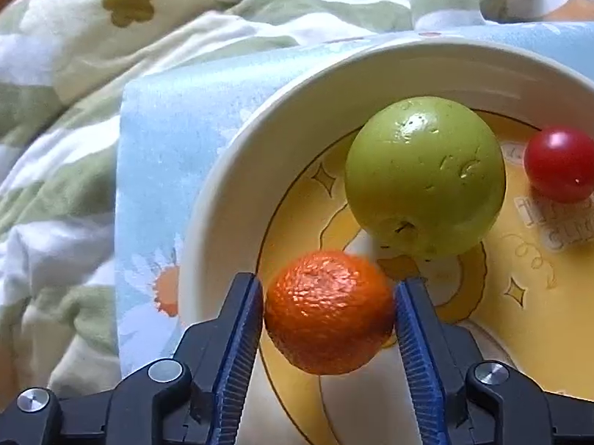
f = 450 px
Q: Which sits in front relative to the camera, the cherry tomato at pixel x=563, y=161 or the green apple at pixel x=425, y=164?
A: It's the green apple.
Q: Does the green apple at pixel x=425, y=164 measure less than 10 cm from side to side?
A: yep
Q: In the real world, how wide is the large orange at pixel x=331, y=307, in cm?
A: 3.1 cm, roughly.
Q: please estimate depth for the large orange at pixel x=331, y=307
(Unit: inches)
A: Somewhere near 3.9 in.
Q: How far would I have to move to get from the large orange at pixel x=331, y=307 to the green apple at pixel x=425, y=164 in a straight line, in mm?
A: Around 51 mm.
